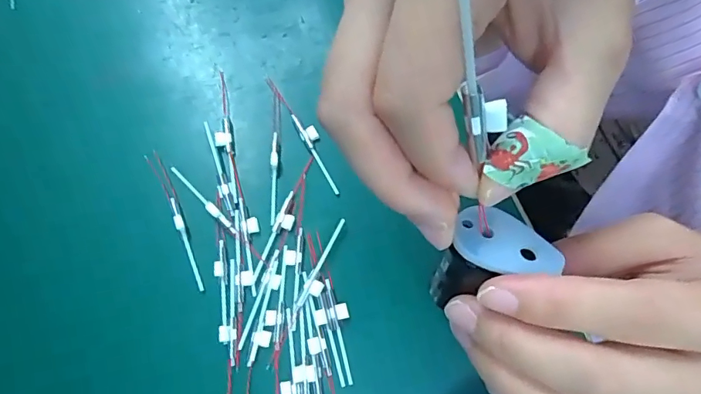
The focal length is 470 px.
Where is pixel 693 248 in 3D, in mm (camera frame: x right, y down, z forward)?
(119, 18, 164)

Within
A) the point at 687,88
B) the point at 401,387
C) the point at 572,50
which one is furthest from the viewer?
the point at 401,387

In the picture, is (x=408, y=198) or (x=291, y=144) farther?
(x=291, y=144)

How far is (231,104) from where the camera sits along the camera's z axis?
0.311m

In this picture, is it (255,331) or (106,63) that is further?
(106,63)

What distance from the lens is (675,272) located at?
163mm

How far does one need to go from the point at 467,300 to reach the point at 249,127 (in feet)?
0.650

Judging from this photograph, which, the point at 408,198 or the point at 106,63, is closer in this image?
the point at 408,198

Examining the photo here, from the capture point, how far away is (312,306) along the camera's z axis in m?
0.274

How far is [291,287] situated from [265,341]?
0.033 m

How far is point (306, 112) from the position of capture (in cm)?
30.6

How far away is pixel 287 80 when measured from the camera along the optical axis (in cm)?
31.2

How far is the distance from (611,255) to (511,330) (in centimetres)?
5.1

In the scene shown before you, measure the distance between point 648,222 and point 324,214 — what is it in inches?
6.80

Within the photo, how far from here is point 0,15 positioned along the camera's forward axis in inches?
12.94

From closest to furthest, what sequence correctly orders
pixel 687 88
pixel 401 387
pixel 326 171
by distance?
pixel 687 88
pixel 401 387
pixel 326 171

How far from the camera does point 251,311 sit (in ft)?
0.901

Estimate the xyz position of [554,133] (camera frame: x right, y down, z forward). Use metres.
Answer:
(0.053, -0.017, 0.123)

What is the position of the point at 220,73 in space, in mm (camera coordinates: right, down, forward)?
(-87, -83, 316)

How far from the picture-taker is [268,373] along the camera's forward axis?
0.266m

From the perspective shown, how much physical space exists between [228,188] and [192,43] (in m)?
0.110

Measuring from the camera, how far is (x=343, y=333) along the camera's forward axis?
0.272 meters

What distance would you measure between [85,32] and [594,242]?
0.335 m
